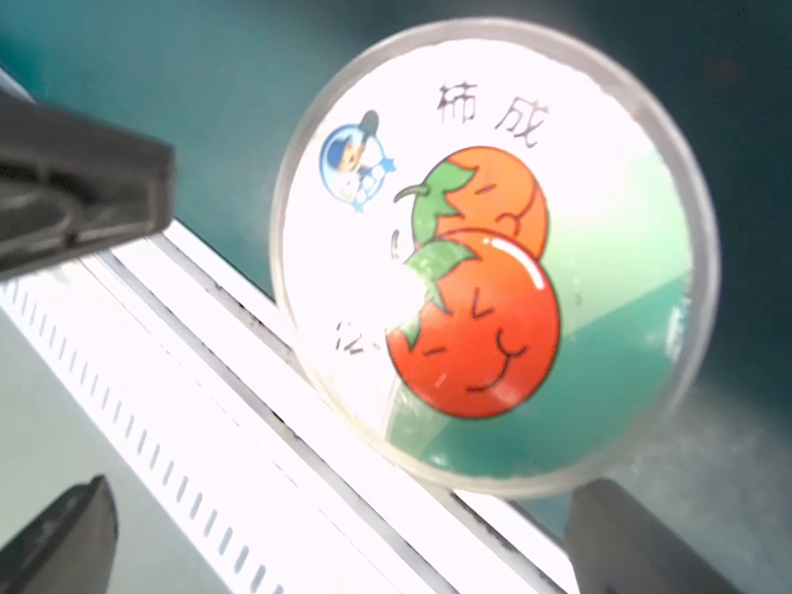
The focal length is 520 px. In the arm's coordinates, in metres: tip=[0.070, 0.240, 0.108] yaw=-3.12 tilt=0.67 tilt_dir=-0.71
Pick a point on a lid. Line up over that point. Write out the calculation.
Lid: pixel (494, 251)
Where the gripper would land: (480, 368)
Gap right in the image ≈ 0.023 m
Gap up in the image ≈ 0.046 m
Image right, in the arm's axes = (cos(yaw), sin(yaw)) = (cos(-3.12), sin(-3.12)) = (-1.000, -0.022)
Image up, in the arm's axes = (-sin(yaw), cos(yaw)) = (0.022, -1.000)
Move = gap right × image right + gap up × image up = 0.023 × (-1.000, -0.022) + 0.046 × (0.022, -1.000) = (-0.022, -0.047) m
New position = tip + move = (0.070, 0.240) + (-0.022, -0.047) = (0.048, 0.193) m
Distance to move = √((-0.022)² + (-0.047)²) = 0.052 m
Lined up to begin with (within 0.02 m)? 0.052 ≥ 0.02, so no
